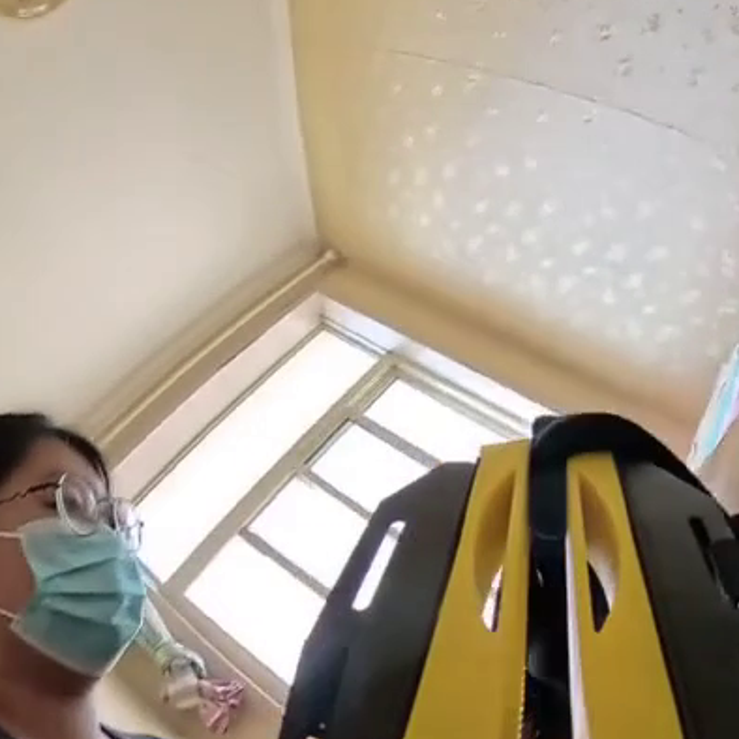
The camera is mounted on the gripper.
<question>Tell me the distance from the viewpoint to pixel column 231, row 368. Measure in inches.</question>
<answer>About 126.4 inches.</answer>
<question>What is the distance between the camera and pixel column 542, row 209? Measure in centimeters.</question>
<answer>About 217.7 centimeters.</answer>
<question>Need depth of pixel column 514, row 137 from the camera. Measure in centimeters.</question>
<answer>About 206.5 centimeters.</answer>
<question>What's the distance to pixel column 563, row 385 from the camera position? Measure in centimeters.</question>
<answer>About 259.5 centimeters.</answer>
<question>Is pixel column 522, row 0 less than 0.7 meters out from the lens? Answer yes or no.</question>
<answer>No.</answer>
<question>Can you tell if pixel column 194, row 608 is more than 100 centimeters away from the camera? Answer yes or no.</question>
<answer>Yes.</answer>
